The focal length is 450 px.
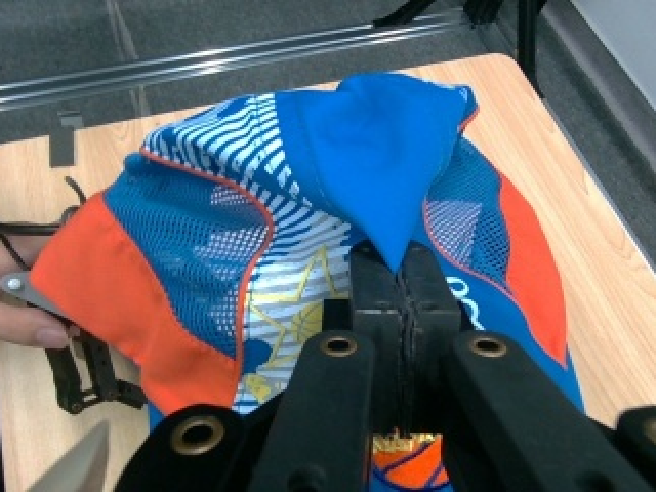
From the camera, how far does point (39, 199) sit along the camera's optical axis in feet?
1.368

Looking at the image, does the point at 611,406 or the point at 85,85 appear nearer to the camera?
the point at 611,406

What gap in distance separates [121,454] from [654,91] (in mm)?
1606

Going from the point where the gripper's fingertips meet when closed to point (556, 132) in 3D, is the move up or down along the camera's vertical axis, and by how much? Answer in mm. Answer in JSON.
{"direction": "up", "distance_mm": 142}

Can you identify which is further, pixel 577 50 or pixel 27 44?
pixel 577 50

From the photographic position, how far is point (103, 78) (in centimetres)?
122.0

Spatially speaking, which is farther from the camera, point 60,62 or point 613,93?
point 613,93

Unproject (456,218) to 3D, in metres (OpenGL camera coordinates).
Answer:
(0.040, 0.009, -0.138)

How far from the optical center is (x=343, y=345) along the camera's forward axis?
0.074 m

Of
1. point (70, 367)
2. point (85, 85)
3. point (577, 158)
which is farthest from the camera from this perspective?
point (85, 85)

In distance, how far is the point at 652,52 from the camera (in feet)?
4.107

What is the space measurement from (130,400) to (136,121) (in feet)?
0.912

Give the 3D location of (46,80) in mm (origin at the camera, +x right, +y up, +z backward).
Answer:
(-732, 430, -1187)

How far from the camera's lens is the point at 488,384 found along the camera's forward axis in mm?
62

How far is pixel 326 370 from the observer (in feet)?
0.217

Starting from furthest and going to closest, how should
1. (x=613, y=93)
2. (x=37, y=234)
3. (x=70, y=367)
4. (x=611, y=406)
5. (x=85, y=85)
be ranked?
(x=613, y=93) → (x=85, y=85) → (x=611, y=406) → (x=70, y=367) → (x=37, y=234)

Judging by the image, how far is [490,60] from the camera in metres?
0.554

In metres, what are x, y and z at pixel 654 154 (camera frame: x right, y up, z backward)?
(1.011, 0.283, -1.320)

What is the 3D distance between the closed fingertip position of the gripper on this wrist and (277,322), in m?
0.038

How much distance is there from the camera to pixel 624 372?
40.2 centimetres

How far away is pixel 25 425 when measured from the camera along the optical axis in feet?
1.111

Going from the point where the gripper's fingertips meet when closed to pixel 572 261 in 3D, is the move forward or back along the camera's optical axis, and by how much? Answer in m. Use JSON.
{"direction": "forward", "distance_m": 0.333}

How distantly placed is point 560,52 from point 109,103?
1.436m

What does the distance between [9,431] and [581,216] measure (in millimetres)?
552

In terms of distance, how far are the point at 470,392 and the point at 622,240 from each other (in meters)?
0.498

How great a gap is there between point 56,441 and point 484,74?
1.868ft

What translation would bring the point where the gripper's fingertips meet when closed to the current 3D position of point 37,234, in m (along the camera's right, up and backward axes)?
(-0.190, 0.013, -0.165)
